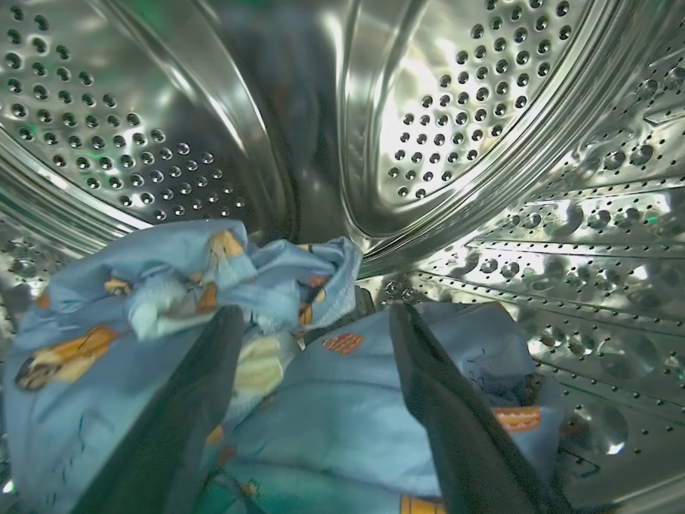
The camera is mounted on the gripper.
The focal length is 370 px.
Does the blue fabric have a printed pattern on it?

Yes, it has a printed pattern.

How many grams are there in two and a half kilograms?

2,500 grams

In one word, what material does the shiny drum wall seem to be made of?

Metal

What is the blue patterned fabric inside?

The blue patterned fabric is inside a shiny, perforated drum.

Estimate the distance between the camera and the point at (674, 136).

about 23.4 centimetres

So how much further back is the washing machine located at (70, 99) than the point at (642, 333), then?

about 3.8 centimetres

